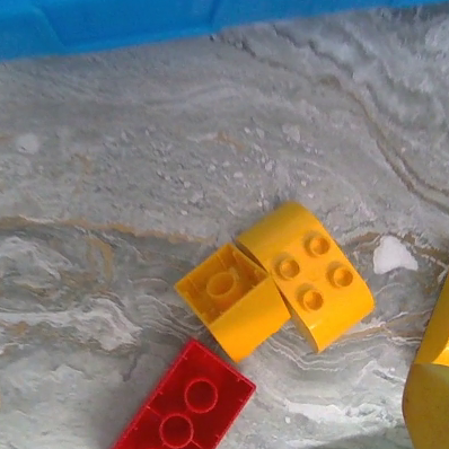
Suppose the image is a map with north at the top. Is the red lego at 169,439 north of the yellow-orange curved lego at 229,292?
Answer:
no
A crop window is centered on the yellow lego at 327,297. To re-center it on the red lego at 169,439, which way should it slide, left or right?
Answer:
left
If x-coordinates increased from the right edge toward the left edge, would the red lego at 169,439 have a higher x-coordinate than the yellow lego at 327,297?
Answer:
yes
